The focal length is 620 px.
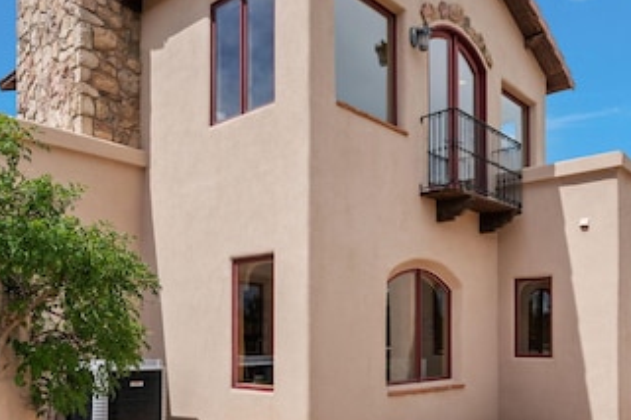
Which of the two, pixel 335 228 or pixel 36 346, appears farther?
pixel 335 228

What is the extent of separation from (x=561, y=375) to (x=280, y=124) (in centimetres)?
612

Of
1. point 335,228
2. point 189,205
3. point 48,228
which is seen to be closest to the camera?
point 48,228

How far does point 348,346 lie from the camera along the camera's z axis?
26.9ft

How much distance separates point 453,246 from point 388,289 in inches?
66.6

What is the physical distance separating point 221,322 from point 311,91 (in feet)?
11.4

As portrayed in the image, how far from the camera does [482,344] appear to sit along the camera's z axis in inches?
415

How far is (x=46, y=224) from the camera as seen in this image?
4551 mm

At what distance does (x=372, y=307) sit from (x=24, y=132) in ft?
16.6

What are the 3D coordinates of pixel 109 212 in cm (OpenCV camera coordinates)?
(-321, 9, 1032)

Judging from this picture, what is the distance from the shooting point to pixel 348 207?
8547mm

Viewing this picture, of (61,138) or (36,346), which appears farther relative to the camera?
(61,138)

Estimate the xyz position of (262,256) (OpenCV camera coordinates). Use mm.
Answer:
(-701, 650, 8643)

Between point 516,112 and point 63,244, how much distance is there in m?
11.2

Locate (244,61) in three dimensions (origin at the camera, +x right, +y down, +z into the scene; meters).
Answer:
(-0.99, -2.13, 9.55)

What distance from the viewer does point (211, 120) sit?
386 inches

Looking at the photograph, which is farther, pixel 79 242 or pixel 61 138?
pixel 61 138

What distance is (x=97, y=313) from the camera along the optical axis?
4.87 meters

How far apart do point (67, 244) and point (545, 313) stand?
8.28 m

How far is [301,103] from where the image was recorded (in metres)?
8.29

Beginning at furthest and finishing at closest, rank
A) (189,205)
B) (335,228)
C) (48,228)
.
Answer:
1. (189,205)
2. (335,228)
3. (48,228)

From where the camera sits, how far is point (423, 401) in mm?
9245

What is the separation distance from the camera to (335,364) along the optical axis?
26.3ft
